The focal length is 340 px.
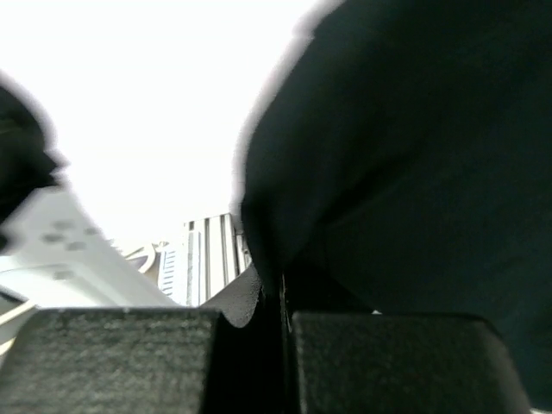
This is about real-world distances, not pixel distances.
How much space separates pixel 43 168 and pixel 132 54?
0.287m

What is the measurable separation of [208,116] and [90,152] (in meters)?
0.187

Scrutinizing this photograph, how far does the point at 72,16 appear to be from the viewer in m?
0.377

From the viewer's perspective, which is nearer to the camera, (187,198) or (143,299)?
(143,299)

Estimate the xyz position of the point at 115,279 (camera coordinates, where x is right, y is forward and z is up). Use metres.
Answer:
(-0.111, 0.226, -0.048)

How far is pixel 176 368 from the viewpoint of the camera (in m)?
0.031

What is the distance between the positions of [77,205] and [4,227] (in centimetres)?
4.4

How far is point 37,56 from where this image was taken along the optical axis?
40.1 centimetres

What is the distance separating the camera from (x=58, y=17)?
0.376m

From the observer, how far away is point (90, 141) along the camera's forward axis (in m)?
0.491

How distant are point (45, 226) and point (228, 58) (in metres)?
0.331

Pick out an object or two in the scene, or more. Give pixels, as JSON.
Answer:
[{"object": "black t-shirt", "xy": [405, 165]}]

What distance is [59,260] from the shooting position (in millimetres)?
192

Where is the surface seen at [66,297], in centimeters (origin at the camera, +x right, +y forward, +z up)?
(-13.8, 21.6, -5.7)

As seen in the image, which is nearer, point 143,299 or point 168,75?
point 143,299

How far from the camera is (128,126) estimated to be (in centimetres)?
48.4

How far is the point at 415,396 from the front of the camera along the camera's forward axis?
1.16 inches

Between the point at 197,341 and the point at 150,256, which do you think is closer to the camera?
the point at 197,341
